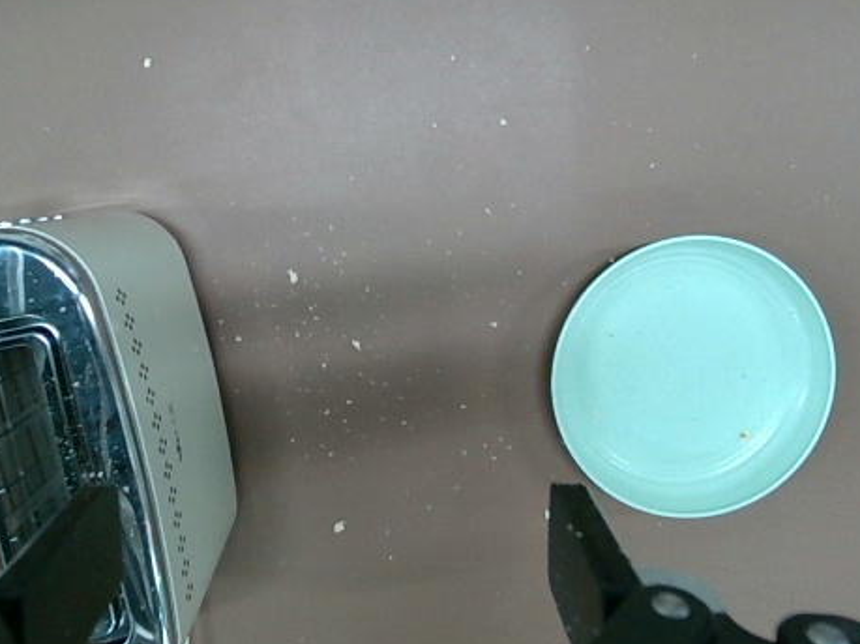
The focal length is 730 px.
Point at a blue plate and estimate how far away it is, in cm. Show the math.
Location: (696, 352)
Edge pixels: (553, 376), (834, 376)
Span in pixels = 834 - 553 = 281 px
Physical span ≈ 19.9 cm
Depth = focal length · physical span / span in pixels = 730 · 19.9 / 281 = 51.7 cm
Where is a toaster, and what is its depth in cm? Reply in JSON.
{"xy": [53, 330], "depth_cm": 32.8}
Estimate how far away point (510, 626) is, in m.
0.53
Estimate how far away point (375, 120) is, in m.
0.50
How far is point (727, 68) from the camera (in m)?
0.51
